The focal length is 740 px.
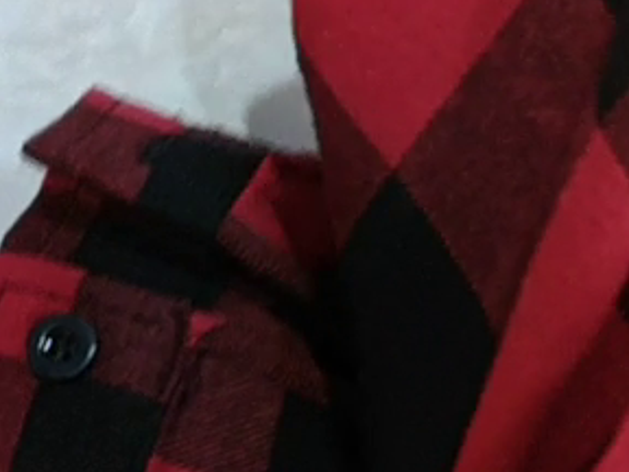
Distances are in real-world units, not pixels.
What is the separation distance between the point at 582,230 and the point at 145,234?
0.089 meters

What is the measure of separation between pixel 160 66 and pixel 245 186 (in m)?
0.050

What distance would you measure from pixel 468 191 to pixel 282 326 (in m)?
0.055

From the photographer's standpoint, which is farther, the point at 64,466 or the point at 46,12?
the point at 46,12

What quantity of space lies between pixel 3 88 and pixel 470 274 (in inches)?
4.81

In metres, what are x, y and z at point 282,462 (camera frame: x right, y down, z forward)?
(-0.005, 0.035, 0.113)

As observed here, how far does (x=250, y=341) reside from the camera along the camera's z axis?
0.123m

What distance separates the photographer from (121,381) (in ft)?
0.386

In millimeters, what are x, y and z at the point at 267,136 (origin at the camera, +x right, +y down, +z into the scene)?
(-10, -22, 163)

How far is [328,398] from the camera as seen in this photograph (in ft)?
0.392

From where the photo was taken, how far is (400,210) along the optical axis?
3.53 inches

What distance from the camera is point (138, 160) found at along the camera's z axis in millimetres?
139

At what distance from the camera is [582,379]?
0.064m

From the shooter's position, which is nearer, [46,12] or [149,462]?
[149,462]

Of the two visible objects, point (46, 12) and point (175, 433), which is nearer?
point (175, 433)

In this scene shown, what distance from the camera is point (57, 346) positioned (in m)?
0.118

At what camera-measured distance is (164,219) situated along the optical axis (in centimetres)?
13.1

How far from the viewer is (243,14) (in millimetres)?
184

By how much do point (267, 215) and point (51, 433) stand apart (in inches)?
2.09

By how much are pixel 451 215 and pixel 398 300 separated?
1.4 cm

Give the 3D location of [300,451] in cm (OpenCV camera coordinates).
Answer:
(-0.3, 3.4, 11.5)
